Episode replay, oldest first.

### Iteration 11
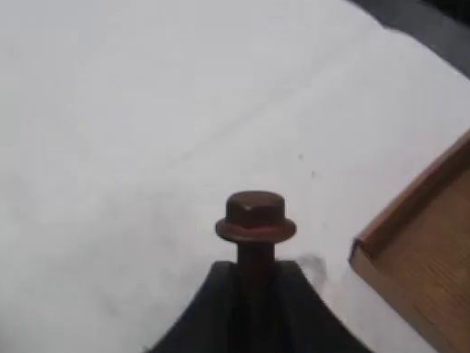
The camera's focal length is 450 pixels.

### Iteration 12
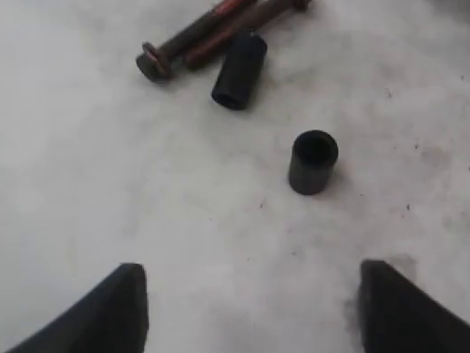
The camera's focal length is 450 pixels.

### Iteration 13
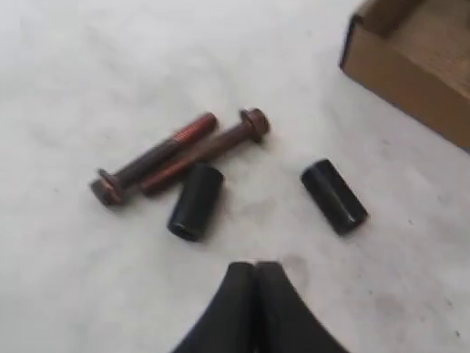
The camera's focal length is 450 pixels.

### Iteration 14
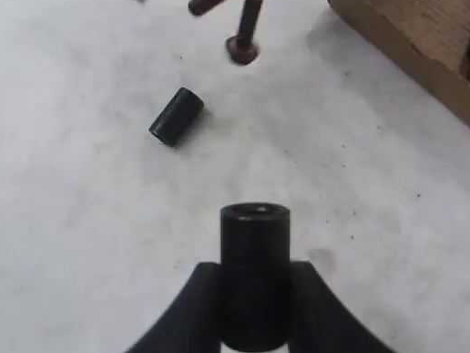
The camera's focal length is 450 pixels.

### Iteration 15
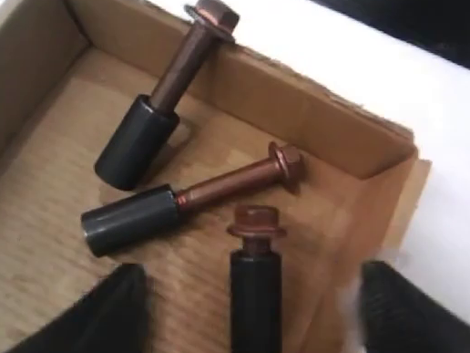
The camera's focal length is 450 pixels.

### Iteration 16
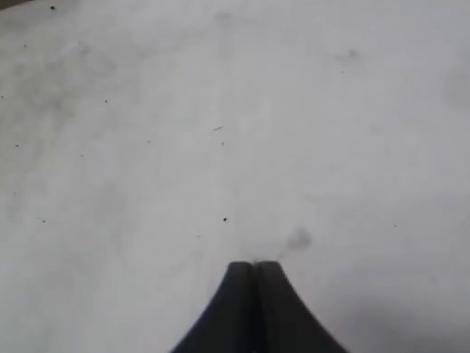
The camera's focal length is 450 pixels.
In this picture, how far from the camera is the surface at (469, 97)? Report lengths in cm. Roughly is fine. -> 18
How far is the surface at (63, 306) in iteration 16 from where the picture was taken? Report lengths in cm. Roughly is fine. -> 21
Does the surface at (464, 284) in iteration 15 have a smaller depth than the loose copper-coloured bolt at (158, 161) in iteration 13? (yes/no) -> yes
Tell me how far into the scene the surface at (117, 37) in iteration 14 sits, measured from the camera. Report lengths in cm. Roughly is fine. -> 32
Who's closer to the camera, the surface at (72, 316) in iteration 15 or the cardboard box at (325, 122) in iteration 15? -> surface at (72, 316) in iteration 15
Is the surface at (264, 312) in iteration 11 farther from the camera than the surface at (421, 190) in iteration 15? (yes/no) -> no
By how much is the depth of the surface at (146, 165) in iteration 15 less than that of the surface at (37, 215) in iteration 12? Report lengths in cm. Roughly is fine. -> 4
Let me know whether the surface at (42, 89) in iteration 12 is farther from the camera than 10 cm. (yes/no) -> yes
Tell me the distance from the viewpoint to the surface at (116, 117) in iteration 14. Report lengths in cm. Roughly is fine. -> 30
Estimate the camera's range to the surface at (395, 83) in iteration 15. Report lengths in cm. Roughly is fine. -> 20
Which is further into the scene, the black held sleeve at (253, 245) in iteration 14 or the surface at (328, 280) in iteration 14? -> surface at (328, 280) in iteration 14
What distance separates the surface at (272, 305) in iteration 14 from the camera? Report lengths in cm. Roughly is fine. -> 11
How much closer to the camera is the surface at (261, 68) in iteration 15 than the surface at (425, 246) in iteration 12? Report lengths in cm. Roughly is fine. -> 3
